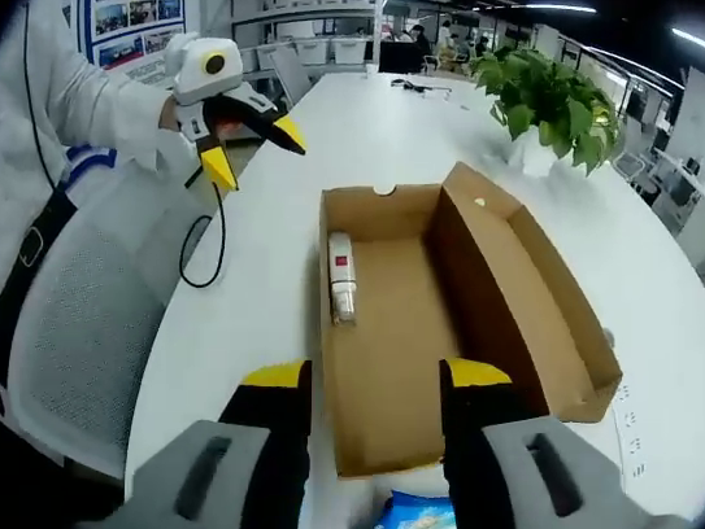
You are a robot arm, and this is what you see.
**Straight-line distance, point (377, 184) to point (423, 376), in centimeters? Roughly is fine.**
~35 centimeters

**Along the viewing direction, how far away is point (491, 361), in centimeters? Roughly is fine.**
~22 centimeters

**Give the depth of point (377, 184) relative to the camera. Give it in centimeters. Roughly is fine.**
~48 centimeters

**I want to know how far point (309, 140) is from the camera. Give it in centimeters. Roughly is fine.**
~63 centimeters

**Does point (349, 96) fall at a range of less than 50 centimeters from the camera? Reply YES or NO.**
NO

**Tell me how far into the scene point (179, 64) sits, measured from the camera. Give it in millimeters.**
~186 millimeters

